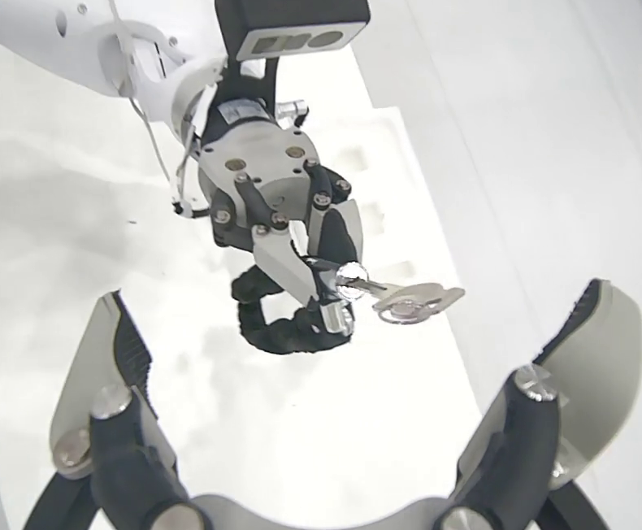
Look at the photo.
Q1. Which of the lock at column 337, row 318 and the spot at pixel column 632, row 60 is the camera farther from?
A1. The spot at pixel column 632, row 60 is the farther one.

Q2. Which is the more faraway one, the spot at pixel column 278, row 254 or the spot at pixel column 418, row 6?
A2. The farther one is the spot at pixel column 418, row 6.

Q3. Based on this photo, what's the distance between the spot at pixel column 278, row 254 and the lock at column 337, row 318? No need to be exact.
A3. About 5 centimeters.

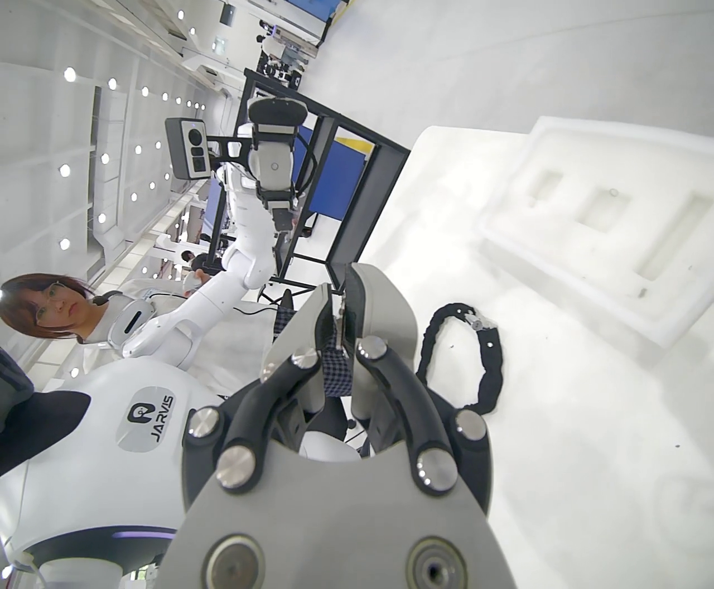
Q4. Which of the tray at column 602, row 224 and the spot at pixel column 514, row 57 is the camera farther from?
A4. The spot at pixel column 514, row 57 is the farther one.

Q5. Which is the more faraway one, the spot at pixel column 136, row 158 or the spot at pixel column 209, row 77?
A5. The farther one is the spot at pixel column 209, row 77.

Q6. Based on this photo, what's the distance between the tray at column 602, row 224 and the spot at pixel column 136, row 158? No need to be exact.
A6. About 646 centimeters.

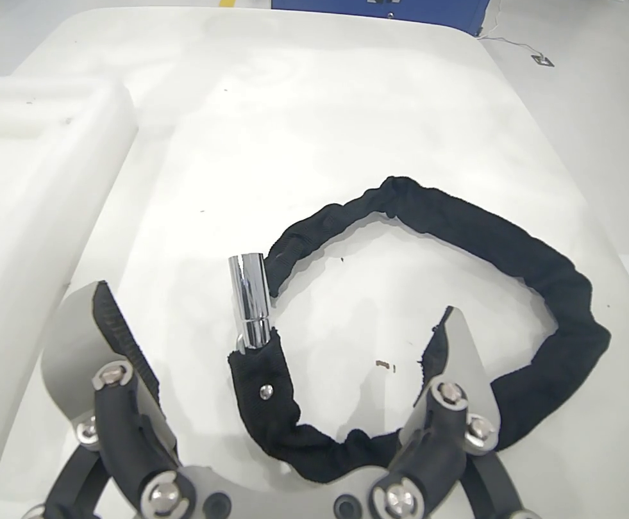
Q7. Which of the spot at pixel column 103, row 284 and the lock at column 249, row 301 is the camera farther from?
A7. The lock at column 249, row 301 is the farther one.

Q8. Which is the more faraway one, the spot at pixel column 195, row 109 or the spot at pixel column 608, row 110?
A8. The farther one is the spot at pixel column 608, row 110.

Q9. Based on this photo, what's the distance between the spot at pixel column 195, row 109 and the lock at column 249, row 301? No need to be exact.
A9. About 24 centimeters.

